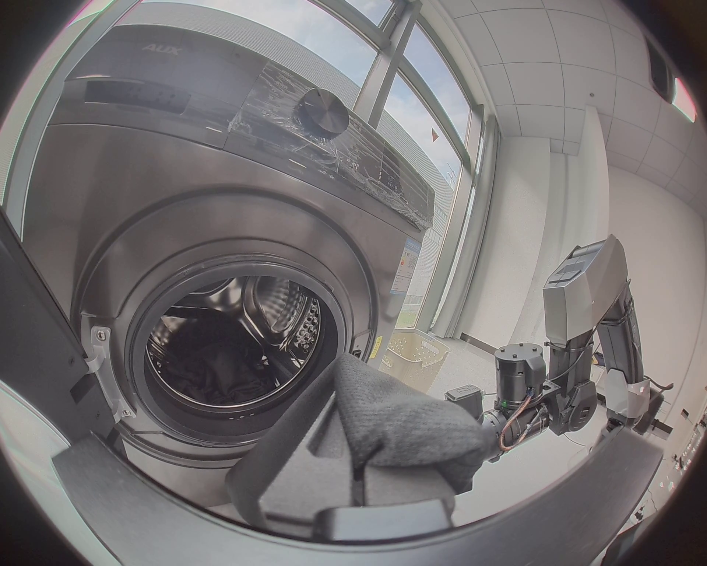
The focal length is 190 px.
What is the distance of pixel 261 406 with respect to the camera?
32.2 centimetres

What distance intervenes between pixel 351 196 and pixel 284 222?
9.3 centimetres

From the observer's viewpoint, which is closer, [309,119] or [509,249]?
[309,119]

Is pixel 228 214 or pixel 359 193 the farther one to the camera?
pixel 359 193

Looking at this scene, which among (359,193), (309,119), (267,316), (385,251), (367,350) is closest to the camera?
(309,119)

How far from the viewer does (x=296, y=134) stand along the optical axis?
0.161m

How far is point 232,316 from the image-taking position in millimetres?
451

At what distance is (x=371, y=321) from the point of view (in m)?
0.365

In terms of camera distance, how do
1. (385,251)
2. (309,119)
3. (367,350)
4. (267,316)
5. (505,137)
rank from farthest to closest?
(505,137)
(267,316)
(367,350)
(385,251)
(309,119)

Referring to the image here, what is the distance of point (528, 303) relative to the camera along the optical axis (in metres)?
1.663

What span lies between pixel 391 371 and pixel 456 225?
1773mm

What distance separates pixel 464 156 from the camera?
65.52 inches

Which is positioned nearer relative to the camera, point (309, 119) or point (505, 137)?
point (309, 119)

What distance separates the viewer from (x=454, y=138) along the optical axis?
4.741 feet

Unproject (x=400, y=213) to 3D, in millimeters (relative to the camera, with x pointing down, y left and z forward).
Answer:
(-116, -78, 307)

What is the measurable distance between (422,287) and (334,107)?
1870 mm

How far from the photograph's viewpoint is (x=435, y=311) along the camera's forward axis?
1.977 meters

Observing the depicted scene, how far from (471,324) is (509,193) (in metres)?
1.622

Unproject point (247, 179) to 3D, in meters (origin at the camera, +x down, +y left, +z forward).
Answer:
(-0.098, 0.102, 0.155)

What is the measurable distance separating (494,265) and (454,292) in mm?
591

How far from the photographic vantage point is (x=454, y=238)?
185.8cm

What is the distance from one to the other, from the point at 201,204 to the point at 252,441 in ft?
1.239

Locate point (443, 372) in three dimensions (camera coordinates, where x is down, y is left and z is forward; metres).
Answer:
(0.684, -0.680, 1.287)
